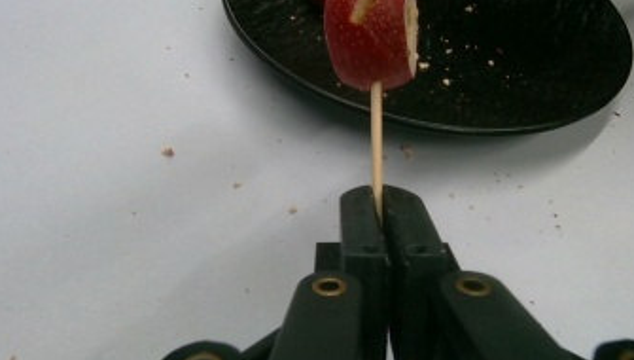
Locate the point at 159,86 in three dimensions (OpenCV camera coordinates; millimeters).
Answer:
(-71, -42, 191)

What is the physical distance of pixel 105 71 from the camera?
0.640 ft

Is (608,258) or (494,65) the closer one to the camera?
(608,258)

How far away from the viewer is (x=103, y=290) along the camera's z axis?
0.13m

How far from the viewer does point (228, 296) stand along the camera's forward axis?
0.13 m

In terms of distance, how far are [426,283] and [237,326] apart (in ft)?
0.24

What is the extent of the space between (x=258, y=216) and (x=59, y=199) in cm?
7.2

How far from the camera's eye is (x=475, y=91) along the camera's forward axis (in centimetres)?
18.3

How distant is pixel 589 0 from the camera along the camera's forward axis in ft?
0.74

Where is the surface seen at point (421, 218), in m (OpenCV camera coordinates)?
(0.022, 0.008, 0.087)

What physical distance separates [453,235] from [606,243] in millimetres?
61

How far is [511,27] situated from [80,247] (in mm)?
230

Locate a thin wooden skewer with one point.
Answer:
(375, 141)

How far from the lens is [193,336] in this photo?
0.407 feet

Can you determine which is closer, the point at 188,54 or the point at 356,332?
the point at 356,332

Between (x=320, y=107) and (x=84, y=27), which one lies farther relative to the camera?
(x=84, y=27)

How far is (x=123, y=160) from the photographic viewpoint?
0.16 meters

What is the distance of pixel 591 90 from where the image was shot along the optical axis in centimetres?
17.7
